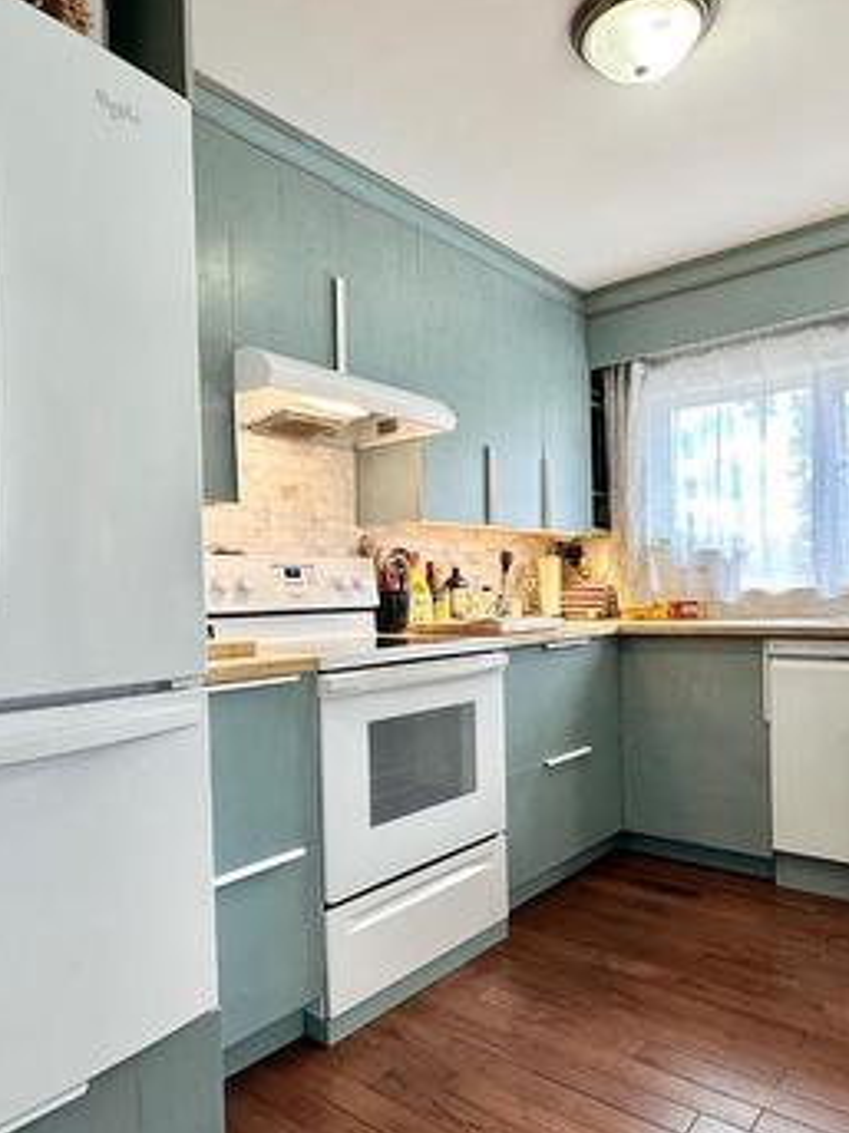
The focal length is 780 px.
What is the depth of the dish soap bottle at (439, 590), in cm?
297.3
